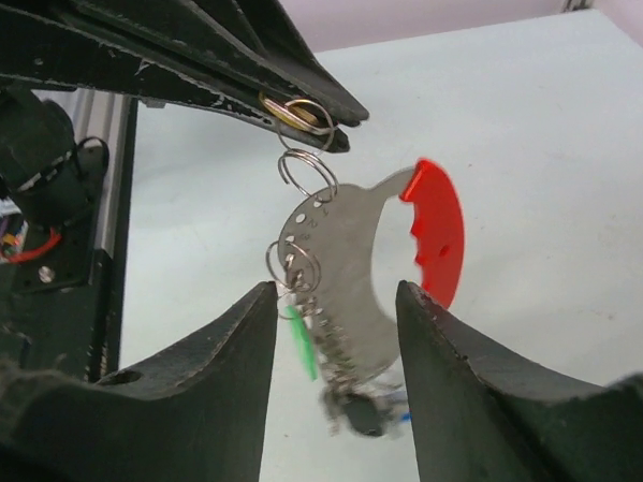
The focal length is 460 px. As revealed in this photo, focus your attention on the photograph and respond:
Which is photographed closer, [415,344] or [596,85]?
[415,344]

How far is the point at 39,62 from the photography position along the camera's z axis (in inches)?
5.12

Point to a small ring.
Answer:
(301, 113)

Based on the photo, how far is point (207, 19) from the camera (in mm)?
133

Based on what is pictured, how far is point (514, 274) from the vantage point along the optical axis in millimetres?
427

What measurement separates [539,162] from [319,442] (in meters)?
0.379

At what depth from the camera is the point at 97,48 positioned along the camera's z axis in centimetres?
13.3

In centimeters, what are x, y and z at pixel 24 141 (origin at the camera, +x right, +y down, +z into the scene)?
(-25.3, -8.5, 40.0)

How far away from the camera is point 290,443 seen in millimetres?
354

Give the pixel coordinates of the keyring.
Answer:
(296, 268)

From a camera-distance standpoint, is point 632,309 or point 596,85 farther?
point 596,85

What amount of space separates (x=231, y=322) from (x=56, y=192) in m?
0.432

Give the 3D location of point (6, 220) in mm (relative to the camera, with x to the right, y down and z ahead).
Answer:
(-346, -23, 517)

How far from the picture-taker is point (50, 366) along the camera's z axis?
40.2 cm

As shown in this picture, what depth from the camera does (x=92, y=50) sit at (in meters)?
0.133

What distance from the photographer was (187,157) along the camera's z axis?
0.558 m

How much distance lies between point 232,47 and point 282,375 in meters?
0.302

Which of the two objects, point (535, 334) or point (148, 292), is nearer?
point (535, 334)

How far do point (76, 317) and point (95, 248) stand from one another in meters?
0.076
